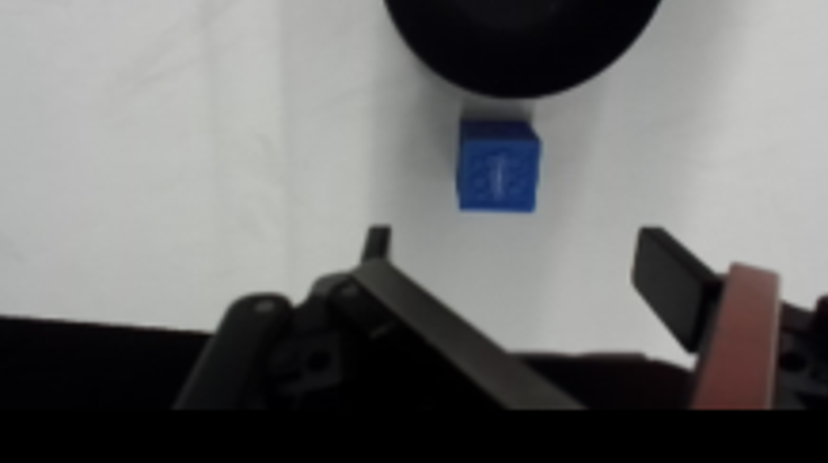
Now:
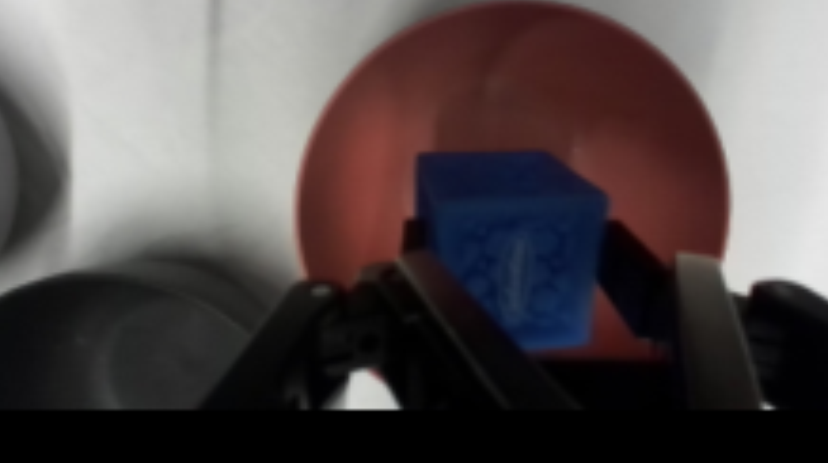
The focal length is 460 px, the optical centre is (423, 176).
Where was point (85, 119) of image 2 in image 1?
out of view
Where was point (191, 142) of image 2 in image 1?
out of view
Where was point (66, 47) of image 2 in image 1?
out of view
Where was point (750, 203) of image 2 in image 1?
out of view
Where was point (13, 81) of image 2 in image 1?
out of view
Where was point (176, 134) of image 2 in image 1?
out of view
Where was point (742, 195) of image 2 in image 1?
out of view
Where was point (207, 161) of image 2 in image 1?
out of view
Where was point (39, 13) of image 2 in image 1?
out of view
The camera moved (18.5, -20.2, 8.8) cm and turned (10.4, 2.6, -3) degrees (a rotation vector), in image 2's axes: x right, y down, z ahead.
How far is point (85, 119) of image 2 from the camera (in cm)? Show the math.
Same point in image 1: out of view, so can't triangulate
Estimated depth ~ 23.6 cm
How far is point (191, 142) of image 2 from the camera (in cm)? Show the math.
Same point in image 1: out of view, so can't triangulate
Estimated depth ~ 23.8 cm
